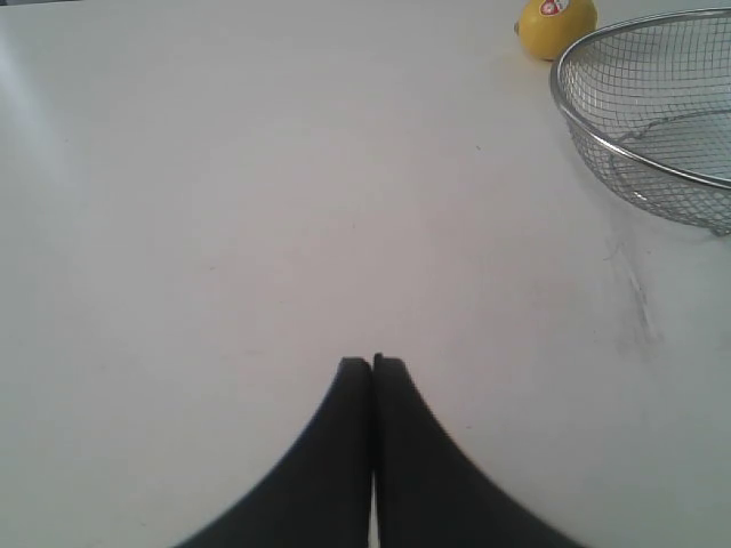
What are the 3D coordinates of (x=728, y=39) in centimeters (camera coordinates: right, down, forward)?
(25.4, -14.6, 39.5)

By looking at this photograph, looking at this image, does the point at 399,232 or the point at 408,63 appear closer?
the point at 399,232

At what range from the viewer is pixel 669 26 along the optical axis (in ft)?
1.248

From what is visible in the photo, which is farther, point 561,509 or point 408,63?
point 408,63

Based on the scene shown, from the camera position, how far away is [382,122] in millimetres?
429

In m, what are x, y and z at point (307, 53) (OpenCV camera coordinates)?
(-0.051, -0.181, 0.520)

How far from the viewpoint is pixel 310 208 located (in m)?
0.354

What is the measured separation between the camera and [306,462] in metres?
0.078

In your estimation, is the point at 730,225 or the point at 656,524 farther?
the point at 730,225

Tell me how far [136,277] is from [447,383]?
17.7cm

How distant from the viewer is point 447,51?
51.3 cm

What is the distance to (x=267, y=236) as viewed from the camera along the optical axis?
334 millimetres

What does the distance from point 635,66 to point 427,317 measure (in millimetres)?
243

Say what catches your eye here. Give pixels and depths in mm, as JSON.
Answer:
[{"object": "lemon", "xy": [554, 23], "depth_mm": 455}]

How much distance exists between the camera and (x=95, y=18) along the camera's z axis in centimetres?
58.8

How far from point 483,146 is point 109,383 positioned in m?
0.281

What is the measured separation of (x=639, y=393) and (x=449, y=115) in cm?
25.3

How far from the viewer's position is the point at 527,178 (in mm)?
373
